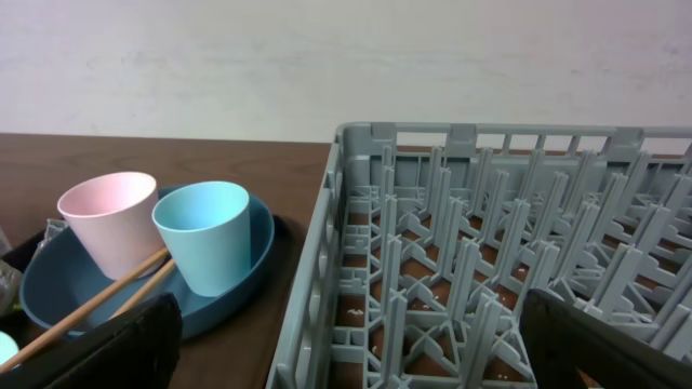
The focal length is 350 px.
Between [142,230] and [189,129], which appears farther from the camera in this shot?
[189,129]

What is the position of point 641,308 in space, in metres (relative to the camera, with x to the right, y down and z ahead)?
(0.235, 0.091, 0.273)

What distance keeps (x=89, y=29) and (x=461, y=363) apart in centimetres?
70.5

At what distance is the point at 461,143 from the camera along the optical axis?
32.5cm

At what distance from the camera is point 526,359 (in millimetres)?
245

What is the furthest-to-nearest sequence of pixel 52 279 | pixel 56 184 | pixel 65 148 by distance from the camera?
pixel 65 148
pixel 56 184
pixel 52 279

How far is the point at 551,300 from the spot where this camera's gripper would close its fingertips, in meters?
0.052

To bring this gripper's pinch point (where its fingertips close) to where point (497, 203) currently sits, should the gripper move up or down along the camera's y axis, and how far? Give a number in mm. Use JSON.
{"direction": "up", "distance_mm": 25}

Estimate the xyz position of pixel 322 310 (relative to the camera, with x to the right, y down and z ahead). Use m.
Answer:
(-0.012, 0.073, 0.219)

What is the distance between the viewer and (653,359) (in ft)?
0.200

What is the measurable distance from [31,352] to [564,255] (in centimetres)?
38.9

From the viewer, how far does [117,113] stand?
0.637 m

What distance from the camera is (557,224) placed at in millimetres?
354

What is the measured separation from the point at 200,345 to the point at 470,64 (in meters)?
0.510

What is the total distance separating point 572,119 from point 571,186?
0.277 metres

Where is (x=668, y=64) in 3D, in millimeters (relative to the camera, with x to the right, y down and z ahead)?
(475, -188, 507)

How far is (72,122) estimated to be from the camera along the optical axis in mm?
656

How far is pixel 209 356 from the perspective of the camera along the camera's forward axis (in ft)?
0.876

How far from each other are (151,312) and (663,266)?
42.4 cm

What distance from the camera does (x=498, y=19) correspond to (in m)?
0.498

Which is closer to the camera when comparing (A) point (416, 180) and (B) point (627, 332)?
(B) point (627, 332)

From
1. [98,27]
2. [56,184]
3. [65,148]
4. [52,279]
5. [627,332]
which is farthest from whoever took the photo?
[65,148]

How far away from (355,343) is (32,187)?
0.523 metres

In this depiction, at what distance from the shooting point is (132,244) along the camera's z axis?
301 mm

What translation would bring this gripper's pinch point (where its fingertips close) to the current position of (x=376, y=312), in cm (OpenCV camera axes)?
(2.8, 6.3, 19.2)

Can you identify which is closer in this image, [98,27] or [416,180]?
[416,180]

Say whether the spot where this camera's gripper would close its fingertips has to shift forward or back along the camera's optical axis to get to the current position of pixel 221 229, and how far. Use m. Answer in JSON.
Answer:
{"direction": "forward", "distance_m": 0.170}
